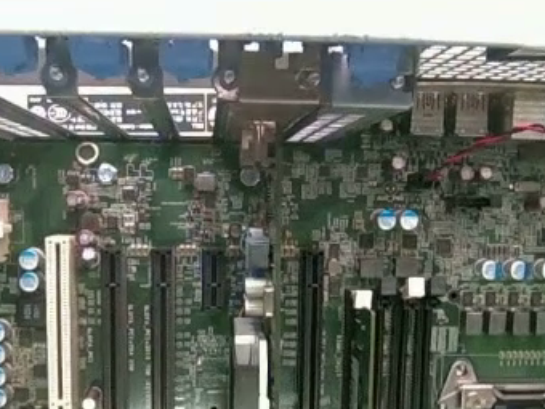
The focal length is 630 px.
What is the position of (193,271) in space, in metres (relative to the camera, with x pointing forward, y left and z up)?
(0.262, 0.033, -0.028)

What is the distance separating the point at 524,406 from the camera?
27.6cm

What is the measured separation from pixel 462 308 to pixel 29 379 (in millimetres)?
187

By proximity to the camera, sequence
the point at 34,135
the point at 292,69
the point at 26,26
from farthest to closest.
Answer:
the point at 34,135 → the point at 292,69 → the point at 26,26

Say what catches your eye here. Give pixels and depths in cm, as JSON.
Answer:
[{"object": "blue slot latches", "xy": [98, 56], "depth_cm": 13.8}]

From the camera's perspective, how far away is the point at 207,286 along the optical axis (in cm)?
26.0

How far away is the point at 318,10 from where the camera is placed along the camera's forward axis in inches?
4.51

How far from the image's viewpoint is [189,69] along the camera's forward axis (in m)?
0.144

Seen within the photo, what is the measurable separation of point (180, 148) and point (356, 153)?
0.073 meters

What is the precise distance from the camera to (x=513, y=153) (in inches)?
10.81

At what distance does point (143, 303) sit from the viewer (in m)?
0.260

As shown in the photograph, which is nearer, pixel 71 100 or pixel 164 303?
pixel 71 100

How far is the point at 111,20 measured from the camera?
0.111 meters

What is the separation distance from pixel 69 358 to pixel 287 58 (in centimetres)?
15.7

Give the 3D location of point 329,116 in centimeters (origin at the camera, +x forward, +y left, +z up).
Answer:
(17.5, -1.5, 2.3)

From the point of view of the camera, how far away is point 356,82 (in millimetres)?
154

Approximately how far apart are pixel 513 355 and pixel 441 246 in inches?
2.32

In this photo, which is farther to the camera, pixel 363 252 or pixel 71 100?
pixel 363 252
